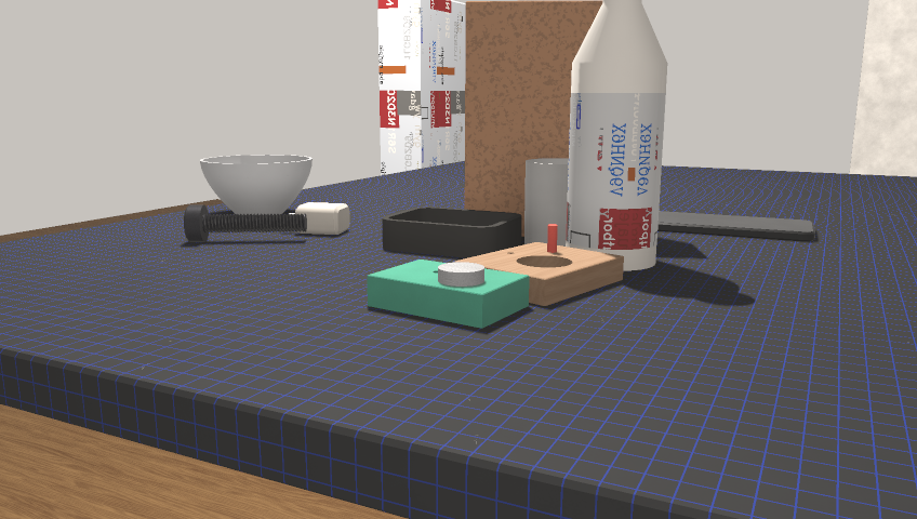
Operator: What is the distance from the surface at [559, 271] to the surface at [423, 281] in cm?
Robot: 8.7
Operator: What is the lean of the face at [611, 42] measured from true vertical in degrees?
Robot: 26
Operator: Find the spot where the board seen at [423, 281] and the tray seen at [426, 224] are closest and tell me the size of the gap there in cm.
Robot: 9.3
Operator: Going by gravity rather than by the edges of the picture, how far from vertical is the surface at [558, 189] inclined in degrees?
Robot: 0
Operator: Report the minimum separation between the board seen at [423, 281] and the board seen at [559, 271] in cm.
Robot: 0.6
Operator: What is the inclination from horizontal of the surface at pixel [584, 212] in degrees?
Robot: 90
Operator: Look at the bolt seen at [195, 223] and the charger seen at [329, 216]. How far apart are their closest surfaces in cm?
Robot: 1.6
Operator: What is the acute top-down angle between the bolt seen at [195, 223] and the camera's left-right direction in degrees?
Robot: 4
